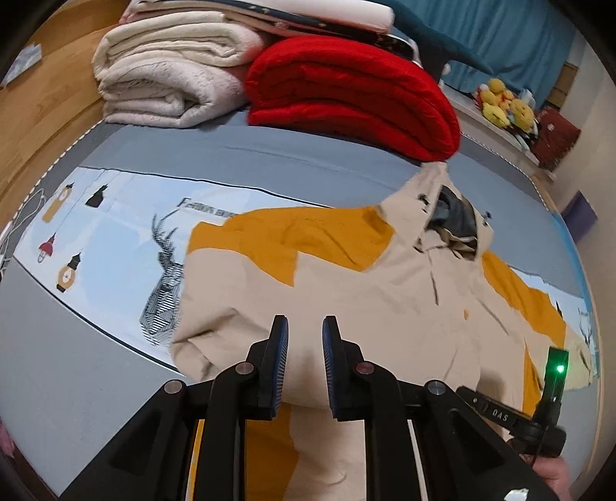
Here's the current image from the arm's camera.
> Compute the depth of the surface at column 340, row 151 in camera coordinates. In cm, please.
51.5 centimetres
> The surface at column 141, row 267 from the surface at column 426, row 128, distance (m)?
0.656 metres
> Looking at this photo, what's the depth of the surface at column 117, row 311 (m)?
0.252 metres
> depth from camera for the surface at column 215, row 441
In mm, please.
45 millimetres
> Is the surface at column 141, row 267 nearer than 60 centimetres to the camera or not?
yes
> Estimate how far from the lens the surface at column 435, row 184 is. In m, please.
0.425 metres
